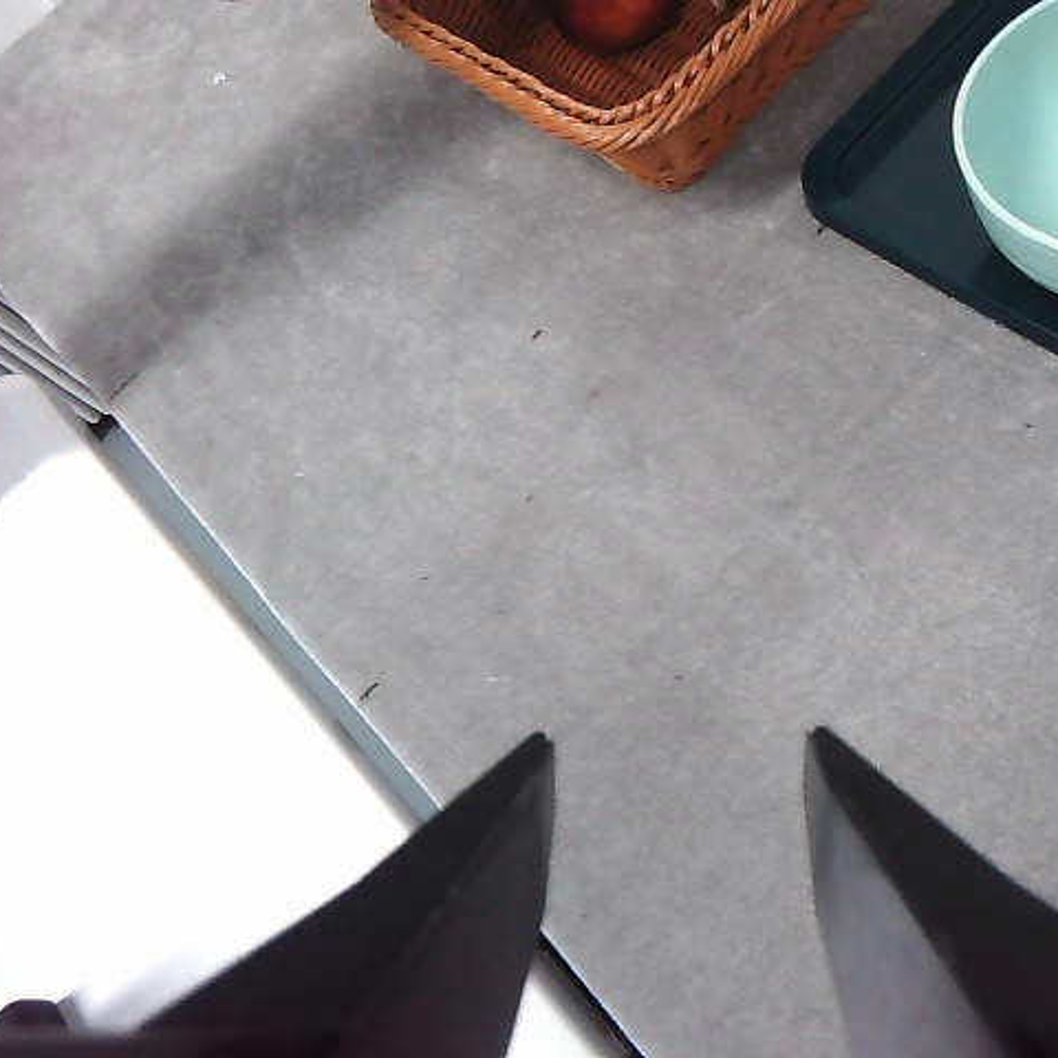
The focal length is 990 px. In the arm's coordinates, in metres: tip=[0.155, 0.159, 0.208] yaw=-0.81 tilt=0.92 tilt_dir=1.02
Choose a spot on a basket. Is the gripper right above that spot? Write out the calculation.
Basket: at (660, 109)
Where the gripper would land: (887, 945)
Gap right in the image ≈ -0.045 m
Gap up in the image ≈ 0.269 m
Image right, in the arm's axes = (cos(yaw), sin(yaw)) = (cos(-0.81), sin(-0.81)) = (0.689, -0.724)
Image up, in the arm's axes = (-sin(yaw), cos(yaw)) = (0.724, 0.689)
Move = gap right × image right + gap up × image up = -0.045 × (0.689, -0.724) + 0.269 × (0.724, 0.689) = (0.164, 0.218) m
New position = tip + move = (0.155, 0.159) + (0.164, 0.218) = (0.319, 0.377) m
Length of the move = √(0.164² + 0.218²) = 0.273 m
Lined up (within 0.02 m)? 0.273 ≥ 0.02, so no
